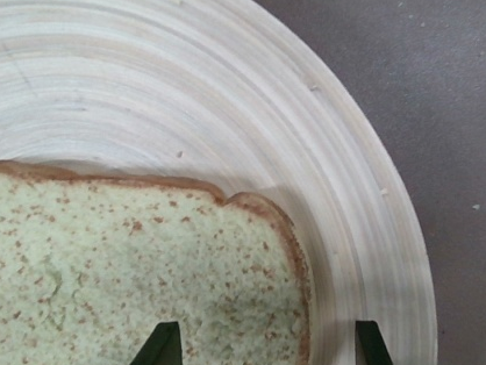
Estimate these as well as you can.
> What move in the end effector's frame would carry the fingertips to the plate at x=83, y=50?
left: 7.0 centimetres, up: 10.7 centimetres and forward: 1.9 centimetres
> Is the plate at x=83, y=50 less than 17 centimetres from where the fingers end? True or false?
true
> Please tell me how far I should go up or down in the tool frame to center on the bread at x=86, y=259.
up: 2.9 centimetres
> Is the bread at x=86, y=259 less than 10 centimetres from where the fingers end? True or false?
true
